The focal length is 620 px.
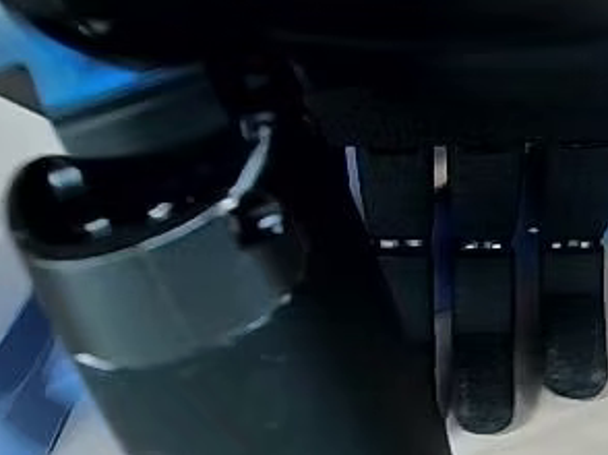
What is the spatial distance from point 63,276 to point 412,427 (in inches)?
1.48

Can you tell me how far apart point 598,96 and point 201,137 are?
0.038 meters

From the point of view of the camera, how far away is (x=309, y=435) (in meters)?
0.061

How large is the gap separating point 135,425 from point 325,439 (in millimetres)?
18

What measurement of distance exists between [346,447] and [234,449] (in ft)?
0.036

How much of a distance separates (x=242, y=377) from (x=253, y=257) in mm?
12

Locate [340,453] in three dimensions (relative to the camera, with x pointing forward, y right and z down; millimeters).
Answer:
(62, 4, 23)

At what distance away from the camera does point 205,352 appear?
0.058 m

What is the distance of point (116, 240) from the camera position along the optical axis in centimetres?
5.8

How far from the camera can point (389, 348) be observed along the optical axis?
65 mm

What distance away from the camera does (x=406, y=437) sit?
0.066 metres

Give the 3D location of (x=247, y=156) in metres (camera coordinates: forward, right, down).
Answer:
(0.059, -0.005, -0.006)

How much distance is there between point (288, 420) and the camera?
0.060 m

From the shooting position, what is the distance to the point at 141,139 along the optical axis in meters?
0.064

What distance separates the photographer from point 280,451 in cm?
6.1

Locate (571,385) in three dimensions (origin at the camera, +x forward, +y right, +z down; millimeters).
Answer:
(125, 57, 34)

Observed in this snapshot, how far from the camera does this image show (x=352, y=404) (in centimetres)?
6.2

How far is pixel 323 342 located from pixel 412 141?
0.095 ft
